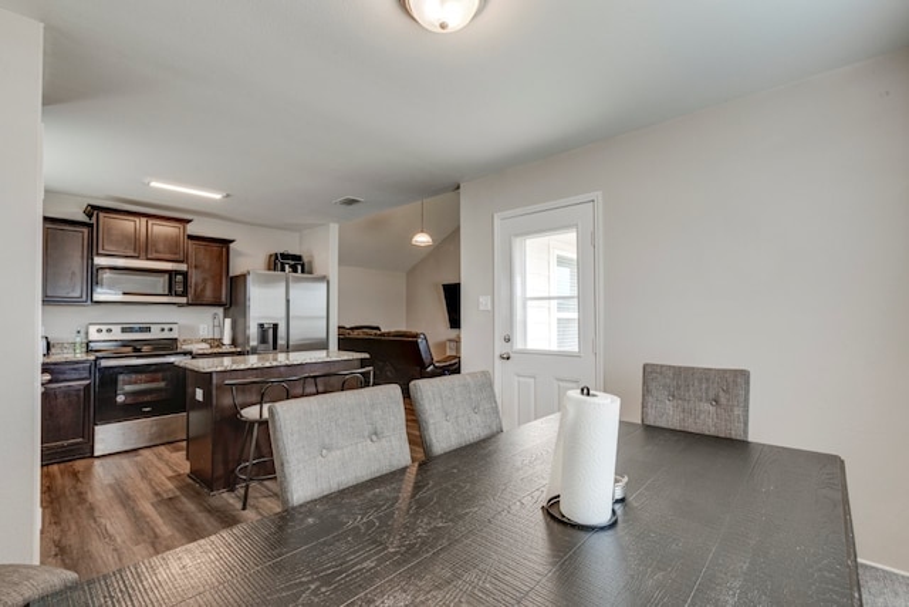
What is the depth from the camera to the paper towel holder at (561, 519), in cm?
101.3
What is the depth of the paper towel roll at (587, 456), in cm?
96.1
